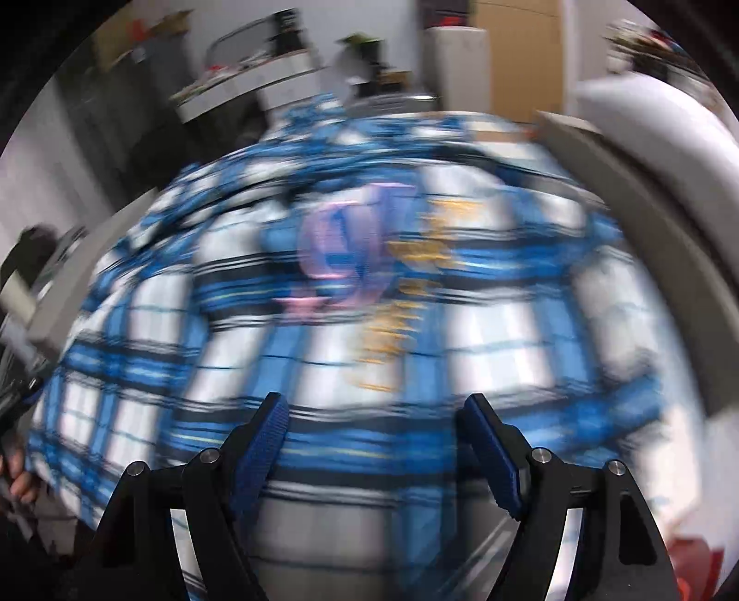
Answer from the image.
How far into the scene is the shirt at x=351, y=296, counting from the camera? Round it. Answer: Depth: 6 in.
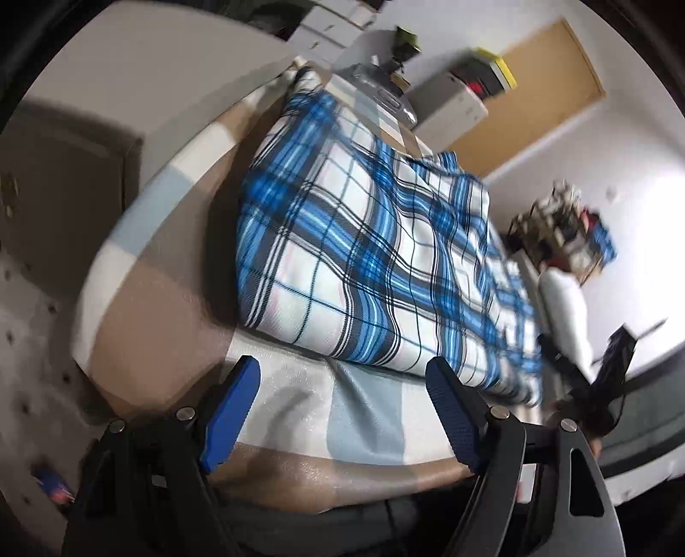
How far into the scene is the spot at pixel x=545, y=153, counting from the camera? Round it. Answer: Depth: 53 in.
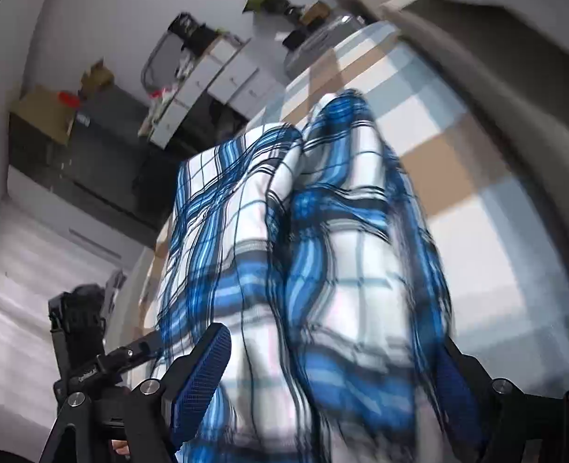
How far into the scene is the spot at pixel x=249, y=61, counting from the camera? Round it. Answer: Depth: 56 in.
